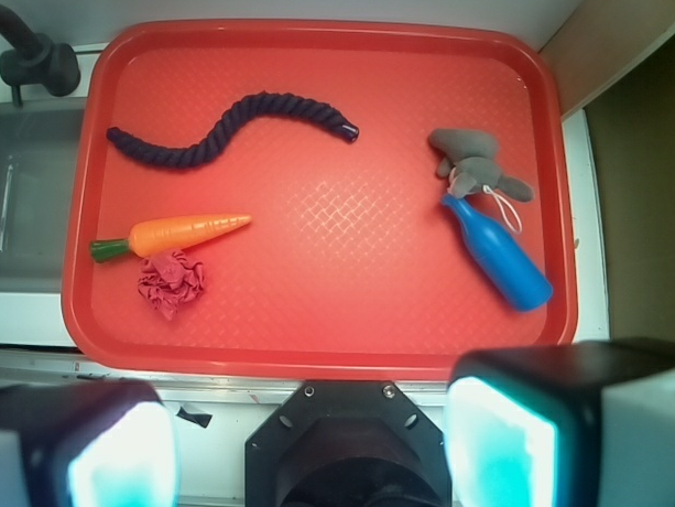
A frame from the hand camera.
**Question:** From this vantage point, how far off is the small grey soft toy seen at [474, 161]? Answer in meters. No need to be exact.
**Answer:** 0.29 meters.

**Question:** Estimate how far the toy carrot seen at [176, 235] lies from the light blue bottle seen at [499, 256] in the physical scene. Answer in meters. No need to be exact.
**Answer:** 0.25 meters.

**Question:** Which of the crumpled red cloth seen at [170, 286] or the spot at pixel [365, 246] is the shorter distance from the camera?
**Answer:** The crumpled red cloth seen at [170, 286].

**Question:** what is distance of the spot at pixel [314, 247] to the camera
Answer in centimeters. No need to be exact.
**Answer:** 30 centimeters.

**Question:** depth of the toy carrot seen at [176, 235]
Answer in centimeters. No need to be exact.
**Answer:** 27 centimeters.

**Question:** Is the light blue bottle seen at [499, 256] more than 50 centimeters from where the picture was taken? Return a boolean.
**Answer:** False

